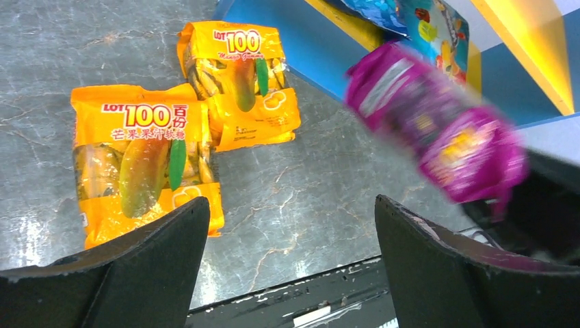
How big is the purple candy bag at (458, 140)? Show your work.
Actual size ~ 15.8 cm
Opposite edges: (362, 59), (512, 187)
Apparent size = sqrt((512 - 362)**2 + (187 - 59)**2) = 197 px
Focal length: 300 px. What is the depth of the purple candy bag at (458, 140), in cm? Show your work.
Depth = focal length * actual size / apparent size = 300 * 15.8 / 197 = 24.1 cm
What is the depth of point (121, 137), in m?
0.28
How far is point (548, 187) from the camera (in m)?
0.24
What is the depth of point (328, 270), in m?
0.48
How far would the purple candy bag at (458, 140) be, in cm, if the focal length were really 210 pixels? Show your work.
Depth = focal length * actual size / apparent size = 210 * 15.8 / 197 = 16.8 cm
